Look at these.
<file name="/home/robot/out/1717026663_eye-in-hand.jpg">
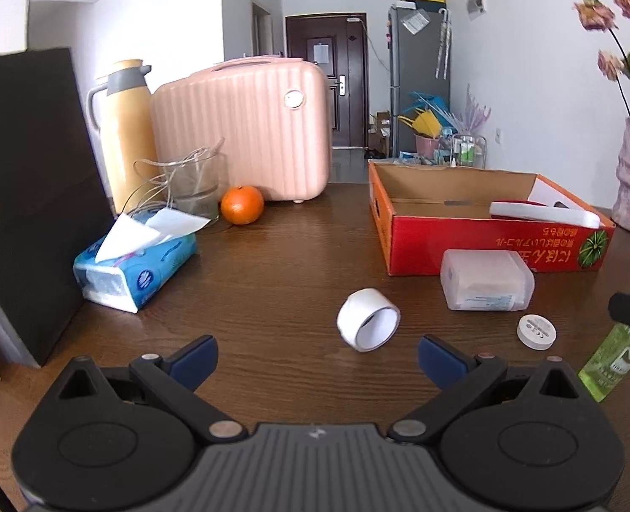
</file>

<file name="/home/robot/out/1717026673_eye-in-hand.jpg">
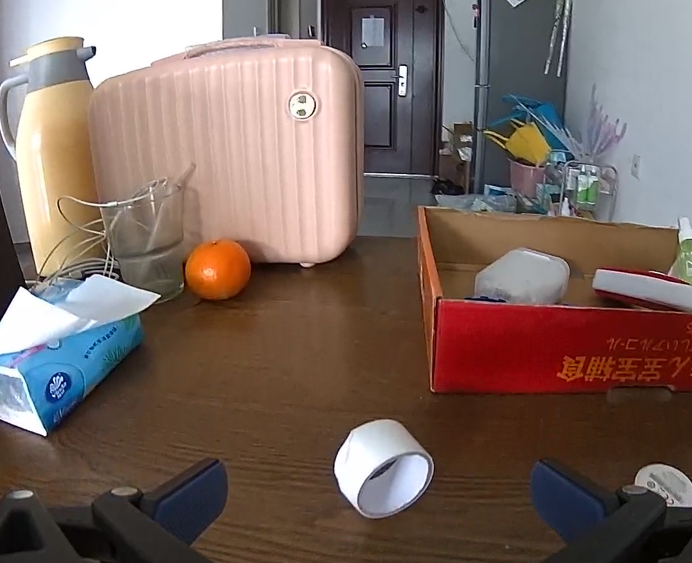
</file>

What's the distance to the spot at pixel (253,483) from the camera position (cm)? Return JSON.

{"answer_cm": 24}

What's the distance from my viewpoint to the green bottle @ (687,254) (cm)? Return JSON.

{"answer_cm": 41}

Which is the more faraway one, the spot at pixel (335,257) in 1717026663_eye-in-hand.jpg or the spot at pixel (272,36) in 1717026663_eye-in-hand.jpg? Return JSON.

{"answer": "spot at pixel (272,36) in 1717026663_eye-in-hand.jpg"}

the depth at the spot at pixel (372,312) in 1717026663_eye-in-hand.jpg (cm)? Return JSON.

{"answer_cm": 22}

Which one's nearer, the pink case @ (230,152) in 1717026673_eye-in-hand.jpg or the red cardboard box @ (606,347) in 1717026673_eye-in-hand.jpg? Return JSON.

{"answer": "red cardboard box"}

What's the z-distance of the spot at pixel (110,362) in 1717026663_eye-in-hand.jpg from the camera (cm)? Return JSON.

{"answer_cm": 23}

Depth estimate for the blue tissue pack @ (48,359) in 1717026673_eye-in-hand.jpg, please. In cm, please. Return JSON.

{"answer_cm": 28}

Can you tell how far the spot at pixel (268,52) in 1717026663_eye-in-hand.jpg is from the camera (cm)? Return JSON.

{"answer_cm": 335}

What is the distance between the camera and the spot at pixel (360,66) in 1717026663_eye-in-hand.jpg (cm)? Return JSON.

{"answer_cm": 389}

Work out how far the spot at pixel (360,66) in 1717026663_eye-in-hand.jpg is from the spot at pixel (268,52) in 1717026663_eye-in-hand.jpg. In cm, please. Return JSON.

{"answer_cm": 135}

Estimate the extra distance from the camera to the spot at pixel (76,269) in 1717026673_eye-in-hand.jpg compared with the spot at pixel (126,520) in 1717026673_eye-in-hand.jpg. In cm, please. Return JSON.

{"answer_cm": 46}

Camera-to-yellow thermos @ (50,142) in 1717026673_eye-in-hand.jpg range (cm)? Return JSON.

{"answer_cm": 49}

